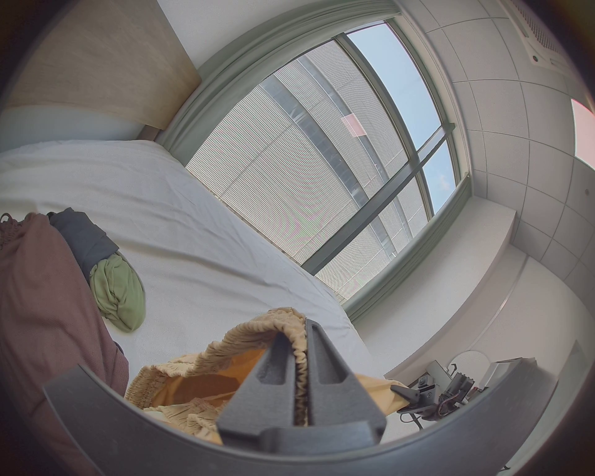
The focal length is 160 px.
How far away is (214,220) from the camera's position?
724 millimetres

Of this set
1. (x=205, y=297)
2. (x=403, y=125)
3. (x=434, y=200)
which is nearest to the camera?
(x=205, y=297)

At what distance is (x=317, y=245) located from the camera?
61.88 inches

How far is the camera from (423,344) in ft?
4.256

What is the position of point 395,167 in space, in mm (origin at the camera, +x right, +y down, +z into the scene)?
(1041, -746, 1454)

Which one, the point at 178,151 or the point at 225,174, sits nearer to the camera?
the point at 178,151

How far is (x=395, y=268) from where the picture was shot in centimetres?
170.4

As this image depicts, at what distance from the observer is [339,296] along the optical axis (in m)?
1.823

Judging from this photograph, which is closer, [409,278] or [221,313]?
[221,313]

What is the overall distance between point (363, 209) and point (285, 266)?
0.978 m

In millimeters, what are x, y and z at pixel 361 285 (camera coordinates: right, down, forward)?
(789, 579, 1858)

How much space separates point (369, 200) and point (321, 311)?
1.168 meters

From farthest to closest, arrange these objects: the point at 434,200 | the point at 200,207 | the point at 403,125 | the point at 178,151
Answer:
the point at 434,200 > the point at 403,125 > the point at 178,151 > the point at 200,207

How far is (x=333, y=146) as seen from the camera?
3.928ft

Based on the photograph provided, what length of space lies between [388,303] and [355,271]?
0.720 metres

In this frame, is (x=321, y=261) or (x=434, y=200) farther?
(x=434, y=200)

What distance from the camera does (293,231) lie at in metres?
1.428

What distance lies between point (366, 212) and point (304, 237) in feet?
2.112

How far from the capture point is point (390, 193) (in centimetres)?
139.3

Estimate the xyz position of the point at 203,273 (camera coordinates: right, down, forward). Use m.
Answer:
(-0.267, 0.101, 0.416)

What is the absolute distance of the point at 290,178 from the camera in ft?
3.993

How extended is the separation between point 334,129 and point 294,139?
0.353 m

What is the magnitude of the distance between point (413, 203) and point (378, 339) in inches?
66.55
